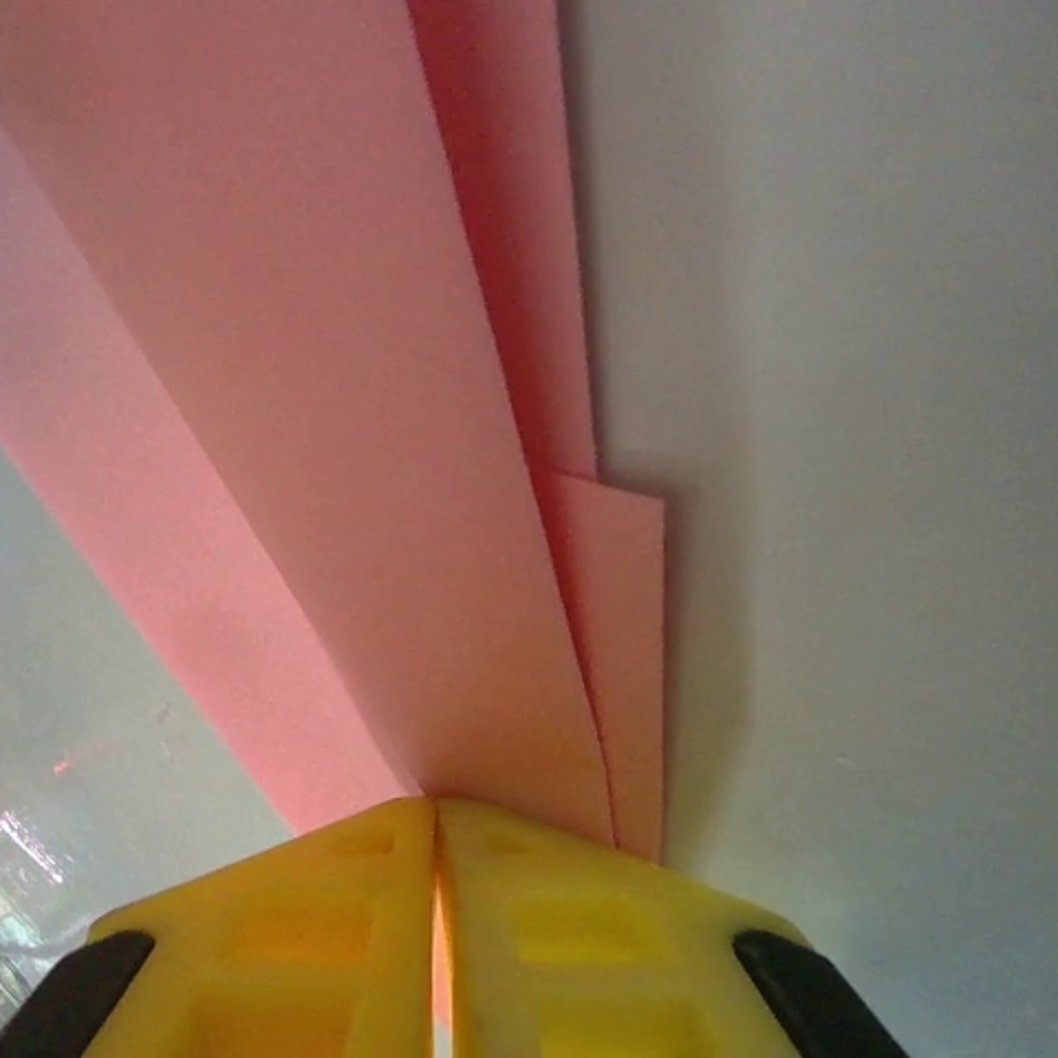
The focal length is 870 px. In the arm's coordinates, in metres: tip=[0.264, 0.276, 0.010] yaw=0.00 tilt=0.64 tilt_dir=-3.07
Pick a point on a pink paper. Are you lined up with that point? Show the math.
Pink paper: at (239, 159)
Where the gripper would land if lowered straight down: (451, 838)
Gap right in the image ≈ -0.019 m
Gap up in the image ≈ 0.068 m
Image right, in the arm's axes = (cos(yaw), sin(yaw)) = (cos(0.00), sin(0.00)) = (1.000, 0.000)
Image up, in the arm's axes = (-sin(yaw), cos(yaw)) = (0.000, 1.000)
Move = gap right × image right + gap up × image up = -0.019 × (1.000, 0.000) + 0.068 × (0.000, 1.000) = (-0.019, 0.068) m
Goal = tip + move = (0.264, 0.276) + (-0.019, 0.068) = (0.245, 0.344) m
Length of the move = √((-0.019)² + 0.068²) = 0.071 m
Lined up (within 0.02 m)? 0.071 ≥ 0.02, so no
